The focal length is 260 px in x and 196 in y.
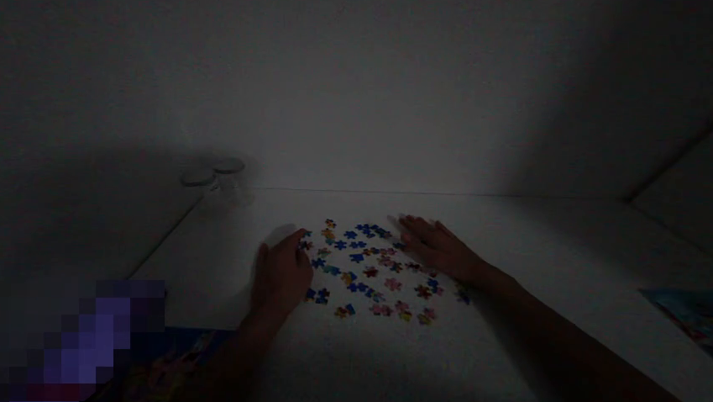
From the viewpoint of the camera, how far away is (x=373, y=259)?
0.447 meters

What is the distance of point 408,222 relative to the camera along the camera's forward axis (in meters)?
0.505

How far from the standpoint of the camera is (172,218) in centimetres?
44.4

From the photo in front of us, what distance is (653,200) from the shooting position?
0.557 m

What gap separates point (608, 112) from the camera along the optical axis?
498mm

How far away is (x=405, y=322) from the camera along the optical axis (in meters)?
0.373

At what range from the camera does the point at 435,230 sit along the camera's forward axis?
1.559 feet

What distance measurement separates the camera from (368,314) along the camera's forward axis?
14.81 inches

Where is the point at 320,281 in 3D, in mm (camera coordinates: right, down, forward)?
(-54, 152, 409)

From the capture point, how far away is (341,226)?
0.504 meters

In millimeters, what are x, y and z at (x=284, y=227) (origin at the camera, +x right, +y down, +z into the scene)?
(-135, 63, 492)

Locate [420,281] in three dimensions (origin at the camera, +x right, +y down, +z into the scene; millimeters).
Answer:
(90, 151, 422)
